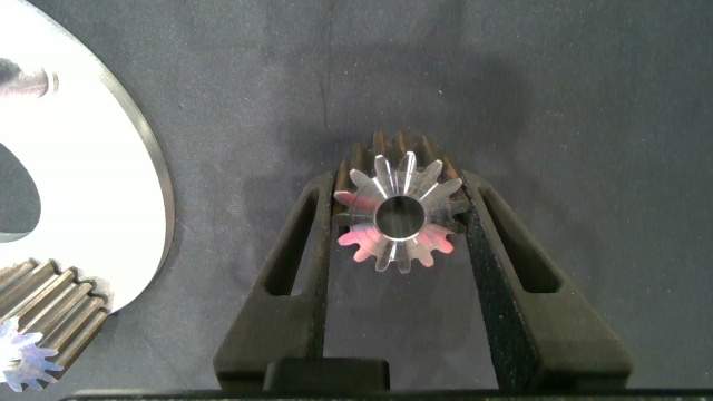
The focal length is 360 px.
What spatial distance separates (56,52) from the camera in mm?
108

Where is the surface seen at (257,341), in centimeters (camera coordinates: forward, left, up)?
(6.7, 1.9, -2.6)

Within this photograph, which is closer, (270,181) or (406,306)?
(270,181)

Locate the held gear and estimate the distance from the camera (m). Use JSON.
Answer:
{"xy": [398, 214], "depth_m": 0.111}

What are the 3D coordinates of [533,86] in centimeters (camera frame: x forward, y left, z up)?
(11.6, -5.5, 3.7)

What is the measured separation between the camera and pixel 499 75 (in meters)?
0.115

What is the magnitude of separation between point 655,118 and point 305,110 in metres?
0.117

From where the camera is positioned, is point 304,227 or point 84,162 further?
point 84,162

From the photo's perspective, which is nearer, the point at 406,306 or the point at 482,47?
the point at 482,47

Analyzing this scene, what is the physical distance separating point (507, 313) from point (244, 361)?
0.054 metres

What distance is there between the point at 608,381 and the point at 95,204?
15.9cm

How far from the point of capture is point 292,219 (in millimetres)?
99

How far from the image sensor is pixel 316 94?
0.119 metres

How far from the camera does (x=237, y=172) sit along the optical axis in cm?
13.2

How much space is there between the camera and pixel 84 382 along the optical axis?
0.613 ft

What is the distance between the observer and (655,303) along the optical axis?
15.6cm

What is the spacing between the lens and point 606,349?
64 mm

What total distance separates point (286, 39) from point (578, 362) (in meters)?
0.111
